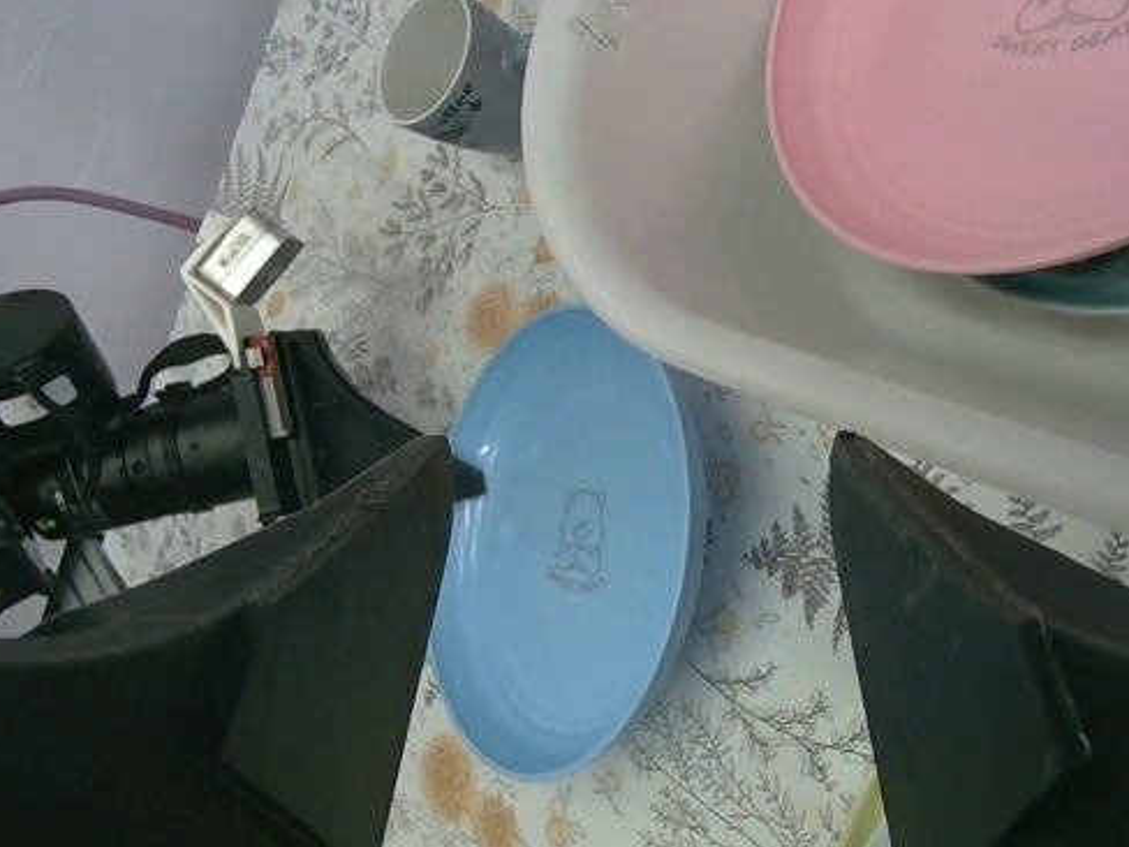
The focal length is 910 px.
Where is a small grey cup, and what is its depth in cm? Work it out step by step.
Position in the image: (449, 75)
Edge pixels: (441, 139), (479, 5)
Size in pixels = √((479 − 441)² + (139 − 5)²) = 139 px
Real size ≈ 6.3 cm
Depth = focal length × real size / size in pixels = 910 × 6.3 / 139 = 41.2 cm
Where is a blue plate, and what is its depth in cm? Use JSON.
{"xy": [579, 558], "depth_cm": 41.2}
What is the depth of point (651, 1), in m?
0.29
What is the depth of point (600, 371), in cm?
41.6
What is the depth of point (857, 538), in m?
0.13
